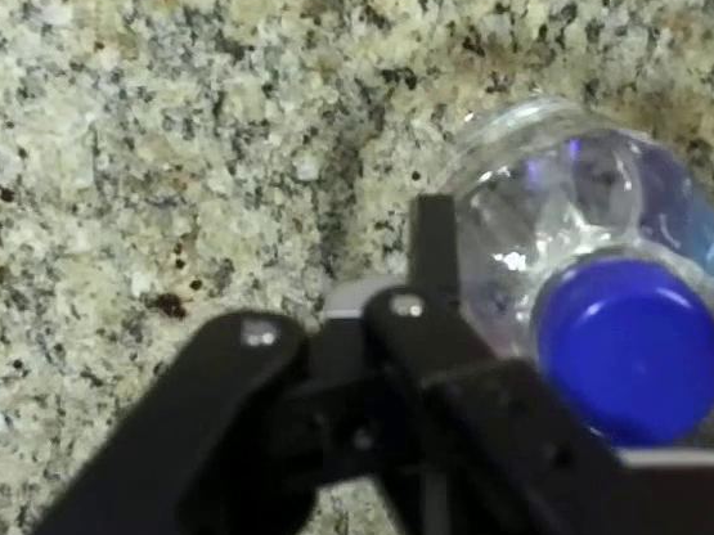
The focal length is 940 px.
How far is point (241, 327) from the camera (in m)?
0.115
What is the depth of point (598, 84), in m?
0.325
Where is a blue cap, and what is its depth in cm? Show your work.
Pixel: (632, 345)
Edge pixels: (559, 276), (702, 418)
Size in the image = √((702 - 559)² + (418 - 276)²) = 202 px
Physical size ≈ 3.2 cm
Depth = focal length × physical size / size in the image = 940 × 3.2 / 202 = 14.9 cm
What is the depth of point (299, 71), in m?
0.321
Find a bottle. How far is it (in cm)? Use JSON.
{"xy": [597, 261], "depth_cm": 16.1}
